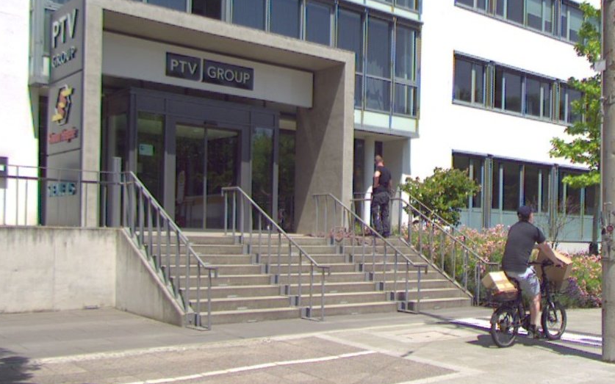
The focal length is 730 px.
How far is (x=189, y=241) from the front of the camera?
10.5 m

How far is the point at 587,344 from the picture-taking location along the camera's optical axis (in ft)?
29.9

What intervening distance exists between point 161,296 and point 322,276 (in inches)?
126

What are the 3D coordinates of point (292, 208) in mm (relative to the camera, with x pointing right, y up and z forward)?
(-368, -438, 19261)

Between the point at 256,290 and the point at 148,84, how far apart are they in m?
6.91

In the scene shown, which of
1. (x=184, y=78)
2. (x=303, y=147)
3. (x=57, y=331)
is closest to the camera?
(x=57, y=331)

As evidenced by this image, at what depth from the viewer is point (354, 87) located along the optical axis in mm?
17596

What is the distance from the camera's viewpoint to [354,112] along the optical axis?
17610mm

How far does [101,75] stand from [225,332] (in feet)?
27.7

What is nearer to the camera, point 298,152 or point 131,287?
point 131,287

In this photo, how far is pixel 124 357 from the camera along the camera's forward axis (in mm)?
8037

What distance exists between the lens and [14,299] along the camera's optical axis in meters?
11.5

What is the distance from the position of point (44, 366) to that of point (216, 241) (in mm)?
5709

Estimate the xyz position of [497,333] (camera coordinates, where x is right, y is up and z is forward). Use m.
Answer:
(2.45, -1.76, 9.19)

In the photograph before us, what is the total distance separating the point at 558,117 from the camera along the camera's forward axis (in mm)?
27068

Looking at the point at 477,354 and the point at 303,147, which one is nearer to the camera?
the point at 477,354

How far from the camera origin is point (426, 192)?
17.5 metres

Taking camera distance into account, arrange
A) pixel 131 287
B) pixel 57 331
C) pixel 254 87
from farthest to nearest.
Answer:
pixel 254 87 > pixel 131 287 > pixel 57 331

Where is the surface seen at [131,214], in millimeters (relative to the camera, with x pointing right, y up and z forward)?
(-2875, -356, 12206)

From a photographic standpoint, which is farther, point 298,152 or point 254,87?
point 298,152

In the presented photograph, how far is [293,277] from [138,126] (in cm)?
508

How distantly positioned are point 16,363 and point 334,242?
785 centimetres

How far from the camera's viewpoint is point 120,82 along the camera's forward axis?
16539 mm
